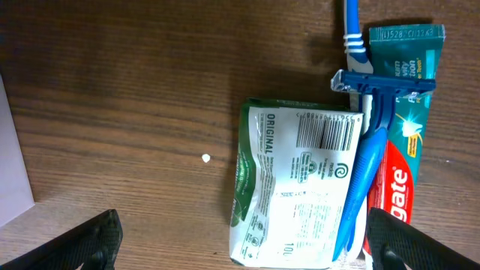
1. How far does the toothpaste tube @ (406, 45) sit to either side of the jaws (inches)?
Right: 3.2 in
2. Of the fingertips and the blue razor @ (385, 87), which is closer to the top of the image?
The blue razor @ (385, 87)
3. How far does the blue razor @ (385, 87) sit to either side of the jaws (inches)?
Right: 2.6 in
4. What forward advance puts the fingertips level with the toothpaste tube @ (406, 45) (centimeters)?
About 5.5 cm
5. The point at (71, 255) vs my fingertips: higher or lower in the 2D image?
Lower
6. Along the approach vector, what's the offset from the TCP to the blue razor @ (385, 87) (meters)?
About 0.035 m
